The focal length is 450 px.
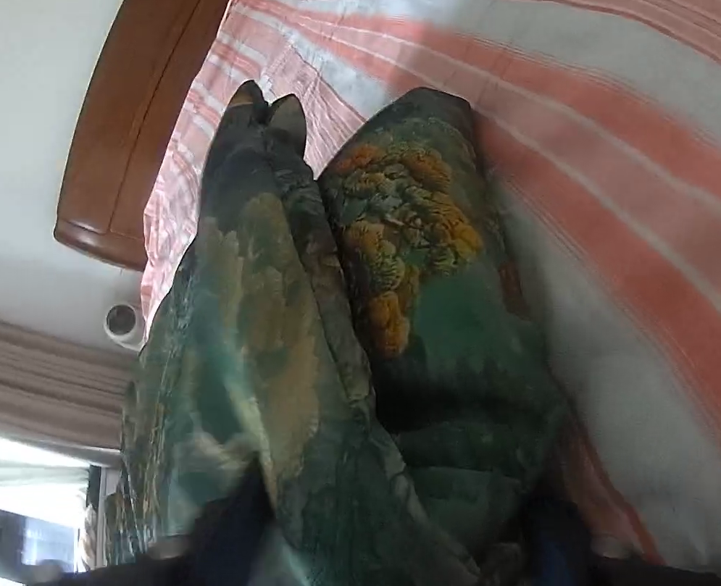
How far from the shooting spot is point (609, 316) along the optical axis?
0.10 metres

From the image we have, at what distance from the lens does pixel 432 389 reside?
0.333 ft

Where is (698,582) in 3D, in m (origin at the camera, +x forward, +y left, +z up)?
(0.053, -0.064, -0.053)

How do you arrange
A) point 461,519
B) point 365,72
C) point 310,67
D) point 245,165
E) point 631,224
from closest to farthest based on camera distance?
point 461,519 → point 631,224 → point 245,165 → point 365,72 → point 310,67

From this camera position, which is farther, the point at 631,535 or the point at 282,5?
the point at 282,5

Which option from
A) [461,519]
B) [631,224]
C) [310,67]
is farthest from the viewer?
[310,67]

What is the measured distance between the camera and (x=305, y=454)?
0.09m

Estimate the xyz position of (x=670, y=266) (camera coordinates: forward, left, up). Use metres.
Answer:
(0.093, -0.078, 0.009)

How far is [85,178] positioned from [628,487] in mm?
2090

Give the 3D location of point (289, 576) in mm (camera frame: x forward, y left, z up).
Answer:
(87, 17, -65)

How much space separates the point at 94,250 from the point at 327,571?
2.21 metres

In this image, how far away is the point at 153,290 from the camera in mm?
1423

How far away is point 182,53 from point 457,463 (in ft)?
5.95

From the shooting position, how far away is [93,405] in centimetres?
198.2

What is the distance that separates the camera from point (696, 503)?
2.70 inches

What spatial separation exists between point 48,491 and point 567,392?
9.603ft

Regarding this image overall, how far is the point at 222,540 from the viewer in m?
0.08

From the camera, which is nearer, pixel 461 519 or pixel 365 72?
pixel 461 519

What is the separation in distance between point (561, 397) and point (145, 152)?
1921 millimetres

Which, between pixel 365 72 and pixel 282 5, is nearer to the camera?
pixel 365 72

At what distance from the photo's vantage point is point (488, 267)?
0.392 feet

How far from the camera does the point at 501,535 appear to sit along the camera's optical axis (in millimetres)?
83

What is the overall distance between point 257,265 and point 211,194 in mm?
56
